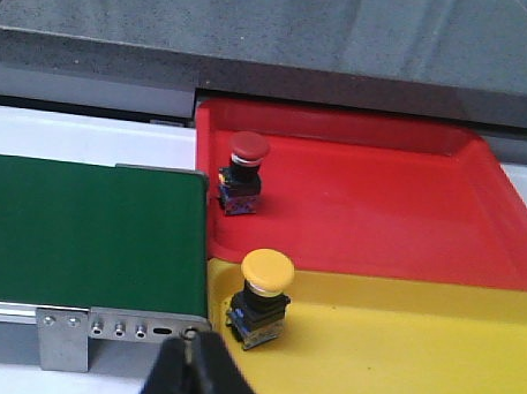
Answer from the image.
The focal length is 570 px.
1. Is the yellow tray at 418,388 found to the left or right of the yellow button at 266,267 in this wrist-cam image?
Right
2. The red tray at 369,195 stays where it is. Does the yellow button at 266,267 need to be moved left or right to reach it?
Right
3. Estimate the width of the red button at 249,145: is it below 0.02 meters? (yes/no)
No
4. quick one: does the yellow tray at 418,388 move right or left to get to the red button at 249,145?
Left
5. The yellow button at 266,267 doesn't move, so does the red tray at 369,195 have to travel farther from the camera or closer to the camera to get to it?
Closer
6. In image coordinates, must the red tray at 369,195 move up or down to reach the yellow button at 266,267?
Down
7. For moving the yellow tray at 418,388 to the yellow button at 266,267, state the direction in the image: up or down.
Up
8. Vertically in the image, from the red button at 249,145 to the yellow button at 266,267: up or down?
Down
